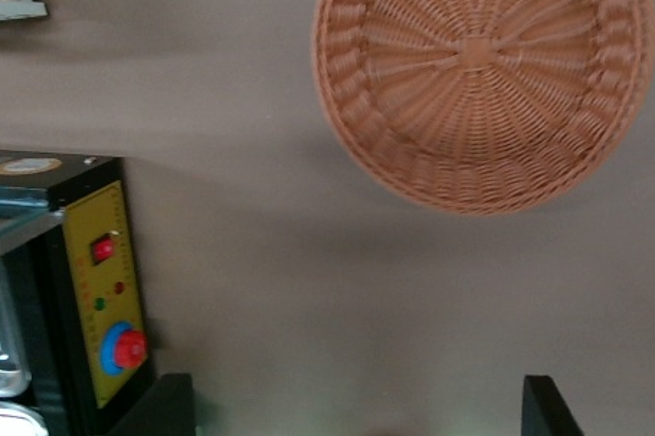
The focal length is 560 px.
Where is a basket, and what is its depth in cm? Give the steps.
Location: (484, 25)
Endpoints: (314, 39), (654, 39)
Span in pixels = 654 - 314 = 340 px
Physical span ≈ 28.8 cm
Depth = focal length · physical span / span in pixels = 560 · 28.8 / 340 = 47.4 cm
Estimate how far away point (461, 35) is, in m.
0.522
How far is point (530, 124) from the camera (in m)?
0.538
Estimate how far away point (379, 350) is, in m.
0.662
